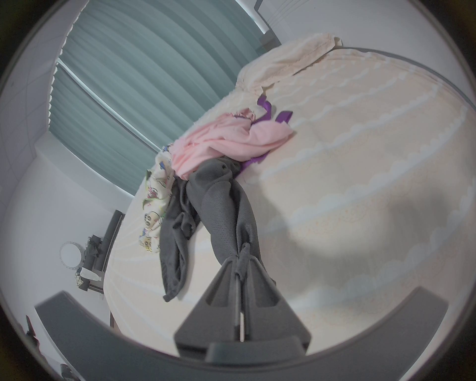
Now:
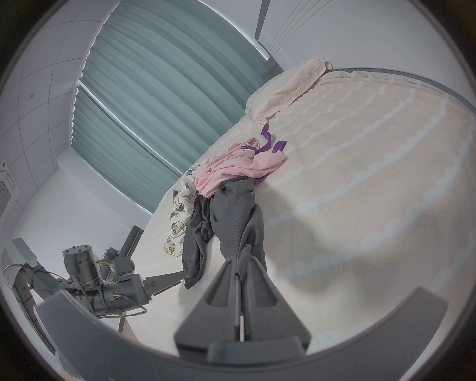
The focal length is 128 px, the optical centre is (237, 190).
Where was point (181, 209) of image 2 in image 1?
[155, 196]
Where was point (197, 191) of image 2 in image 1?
[174, 171]
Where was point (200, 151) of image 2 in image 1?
[184, 128]
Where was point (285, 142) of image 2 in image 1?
[290, 113]
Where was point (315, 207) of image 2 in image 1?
[346, 203]
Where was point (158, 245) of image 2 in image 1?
[134, 236]
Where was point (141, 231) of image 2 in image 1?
[123, 215]
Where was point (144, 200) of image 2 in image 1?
[126, 183]
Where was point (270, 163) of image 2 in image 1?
[274, 137]
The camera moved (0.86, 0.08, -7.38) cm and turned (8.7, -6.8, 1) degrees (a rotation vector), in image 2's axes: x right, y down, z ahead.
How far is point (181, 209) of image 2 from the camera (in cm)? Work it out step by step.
Match in image 1: (155, 196)
Lens distortion: too large to triangulate
Depth by eye ≈ 33.2 cm
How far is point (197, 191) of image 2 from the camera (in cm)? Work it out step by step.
Match in image 1: (174, 171)
Lens distortion: too large to triangulate
Depth by eye ≈ 35.2 cm
